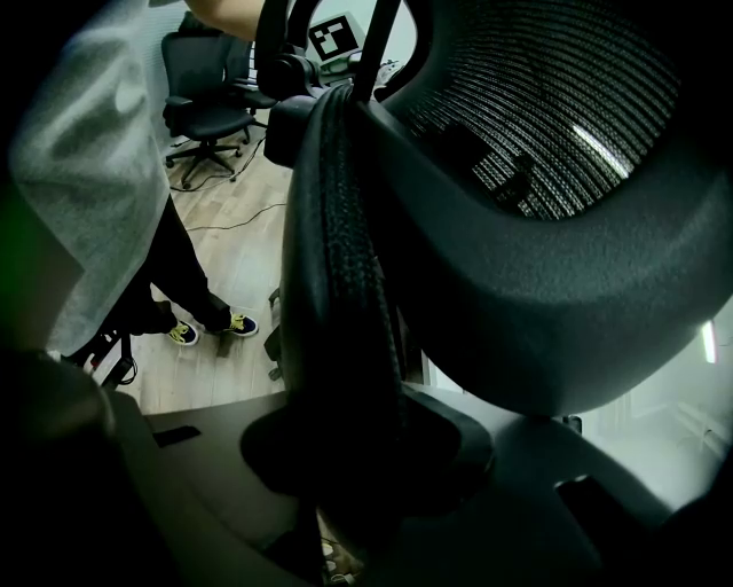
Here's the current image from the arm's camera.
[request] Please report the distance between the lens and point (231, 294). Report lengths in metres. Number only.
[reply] 0.840
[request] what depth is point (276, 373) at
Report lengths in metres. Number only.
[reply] 0.805
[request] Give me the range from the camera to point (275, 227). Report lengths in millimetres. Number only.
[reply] 1129
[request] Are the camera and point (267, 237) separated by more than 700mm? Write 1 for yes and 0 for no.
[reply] 1
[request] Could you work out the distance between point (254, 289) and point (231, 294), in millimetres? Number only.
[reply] 136
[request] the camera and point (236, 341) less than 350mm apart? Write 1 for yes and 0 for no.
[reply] 0
